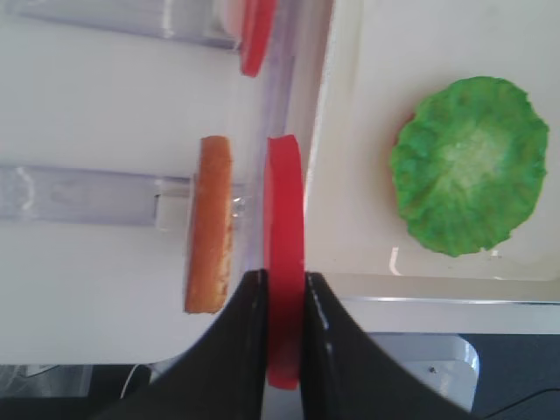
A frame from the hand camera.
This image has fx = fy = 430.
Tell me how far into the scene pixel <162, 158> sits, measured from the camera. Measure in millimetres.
274 mm.

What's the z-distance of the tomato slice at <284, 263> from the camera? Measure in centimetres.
10.0 cm.

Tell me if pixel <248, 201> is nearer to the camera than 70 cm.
Yes.

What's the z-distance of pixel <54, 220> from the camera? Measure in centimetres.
26.6 cm.

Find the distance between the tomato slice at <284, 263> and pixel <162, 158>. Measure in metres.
0.194 m.

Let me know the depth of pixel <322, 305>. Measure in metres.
0.095 m.

